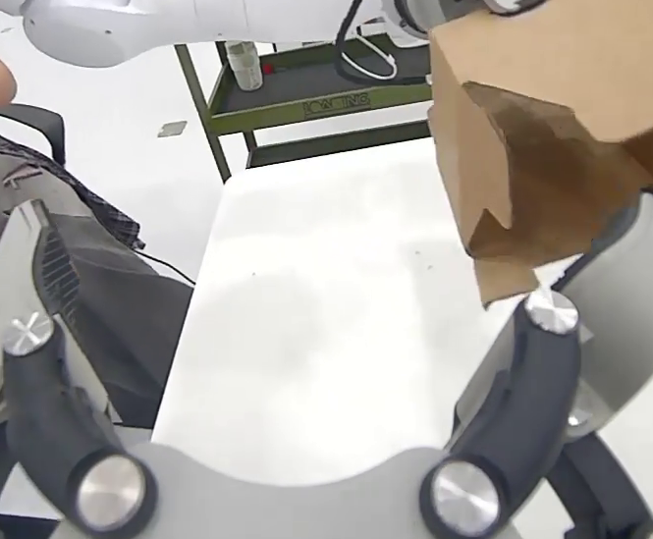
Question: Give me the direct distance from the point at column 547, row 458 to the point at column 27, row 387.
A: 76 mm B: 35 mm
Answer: A

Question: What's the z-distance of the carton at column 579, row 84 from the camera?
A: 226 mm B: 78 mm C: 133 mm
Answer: C

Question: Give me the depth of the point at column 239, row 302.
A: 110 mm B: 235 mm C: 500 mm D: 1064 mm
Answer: C

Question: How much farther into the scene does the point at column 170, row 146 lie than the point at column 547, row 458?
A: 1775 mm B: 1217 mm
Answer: A

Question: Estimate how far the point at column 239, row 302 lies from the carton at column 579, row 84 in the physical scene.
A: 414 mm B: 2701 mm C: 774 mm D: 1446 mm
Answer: A

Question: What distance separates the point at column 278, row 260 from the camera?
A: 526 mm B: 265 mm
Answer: A

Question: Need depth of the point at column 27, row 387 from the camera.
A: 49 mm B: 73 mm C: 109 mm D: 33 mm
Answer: B

